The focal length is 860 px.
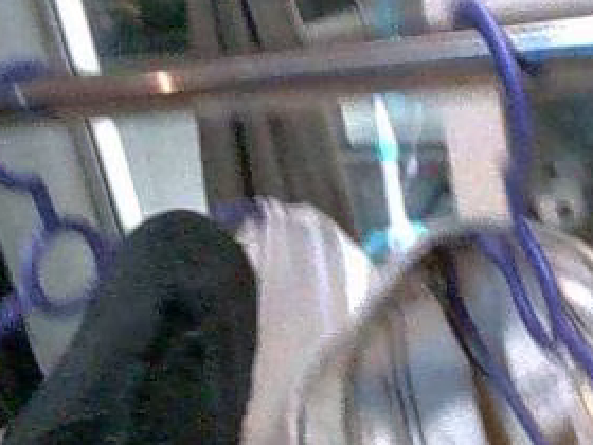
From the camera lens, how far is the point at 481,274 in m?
0.275

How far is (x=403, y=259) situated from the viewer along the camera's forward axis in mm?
275

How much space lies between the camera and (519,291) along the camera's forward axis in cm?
25.6

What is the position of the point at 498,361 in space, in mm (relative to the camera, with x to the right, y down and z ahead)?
(63, 43, 265)

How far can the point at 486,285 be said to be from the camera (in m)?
0.274

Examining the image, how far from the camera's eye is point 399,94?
0.823 feet

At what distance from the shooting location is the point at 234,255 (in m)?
0.095

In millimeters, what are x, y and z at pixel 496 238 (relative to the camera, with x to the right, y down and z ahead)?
(62, 5, 263)

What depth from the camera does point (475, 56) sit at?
0.230 metres

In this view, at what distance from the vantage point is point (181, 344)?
0.077m

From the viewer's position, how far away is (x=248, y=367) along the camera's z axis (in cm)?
9.3
